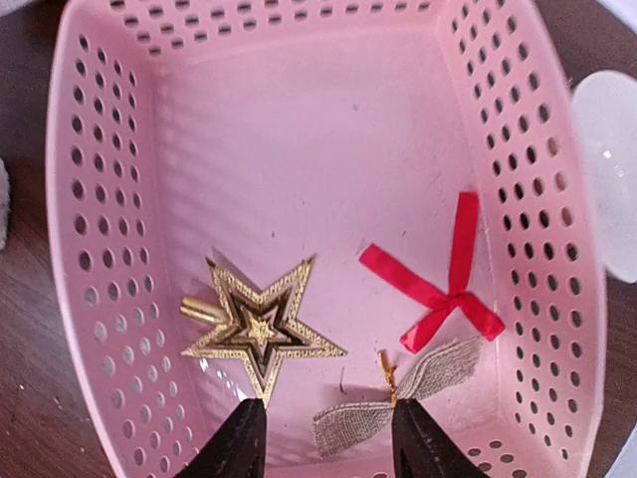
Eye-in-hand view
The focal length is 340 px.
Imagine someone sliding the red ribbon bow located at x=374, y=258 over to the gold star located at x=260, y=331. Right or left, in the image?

Left.

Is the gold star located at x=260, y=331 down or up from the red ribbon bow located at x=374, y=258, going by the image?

Down.

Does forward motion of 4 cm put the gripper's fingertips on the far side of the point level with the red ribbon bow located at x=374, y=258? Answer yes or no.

No.

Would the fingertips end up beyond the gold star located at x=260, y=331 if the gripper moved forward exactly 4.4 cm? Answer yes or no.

No.

